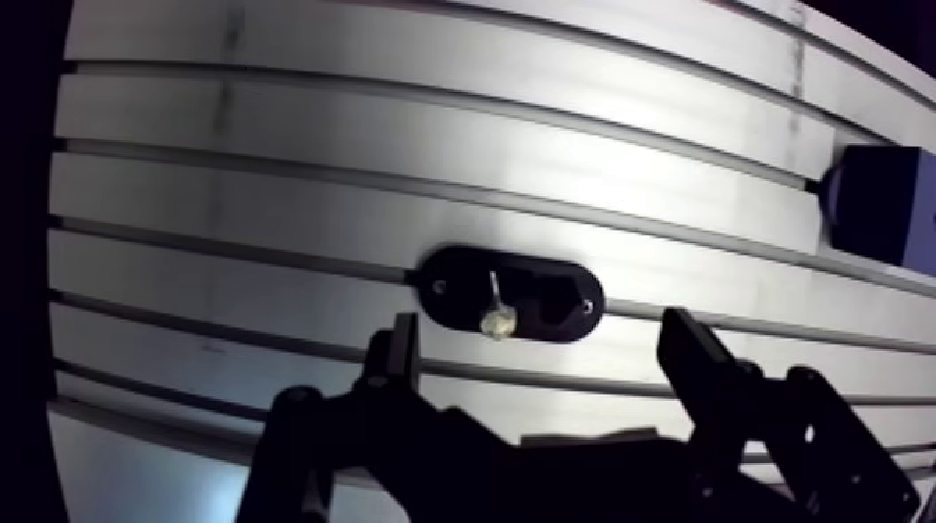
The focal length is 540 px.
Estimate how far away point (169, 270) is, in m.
0.286
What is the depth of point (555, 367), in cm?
30.7
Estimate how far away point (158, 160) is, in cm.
27.6
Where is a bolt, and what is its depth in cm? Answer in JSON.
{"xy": [495, 313], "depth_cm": 24.7}
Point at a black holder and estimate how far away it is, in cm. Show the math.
Pixel: (453, 285)
Endpoints: (404, 278), (605, 312)
Span in the image = sqrt((605 - 404)^2 + (312 - 278)^2) = 204 px
True span ≈ 11.4 cm
Depth = focal length * true span / span in the image = 540 * 11.4 / 204 = 30.2 cm
